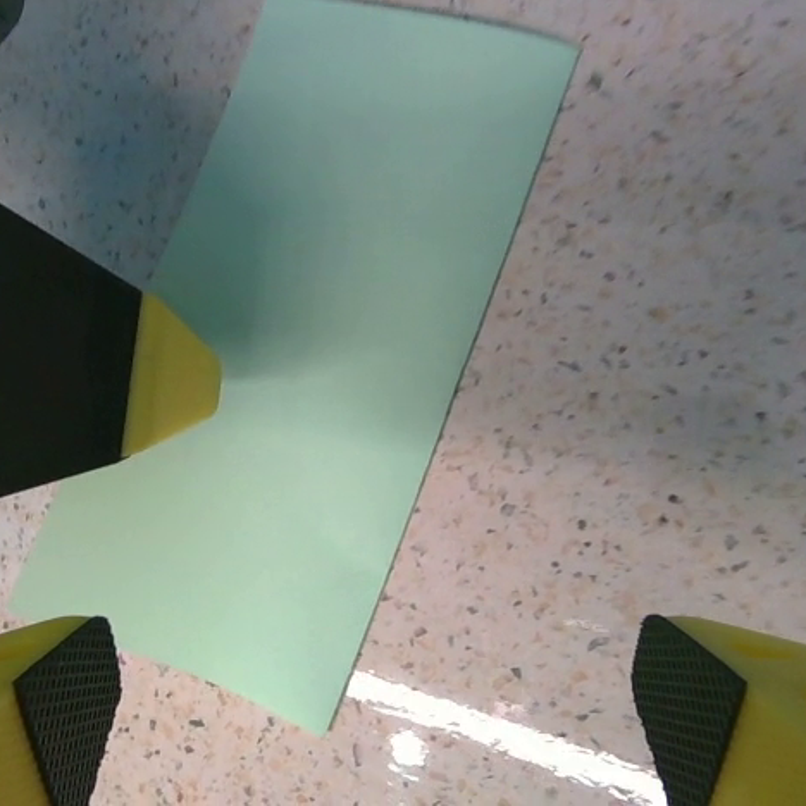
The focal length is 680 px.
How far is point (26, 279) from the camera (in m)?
0.13
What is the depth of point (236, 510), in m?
0.20
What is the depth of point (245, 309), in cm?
20.3
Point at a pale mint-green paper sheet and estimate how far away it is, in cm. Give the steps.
Pixel: (334, 255)
Edges: (170, 664), (428, 14)
Size in pixels = √((428 − 170)² + (664 − 14)²) = 699 px
Actual size ≈ 20.5 cm
Depth = focal length × actual size / size in pixels = 680 × 20.5 / 699 = 19.9 cm
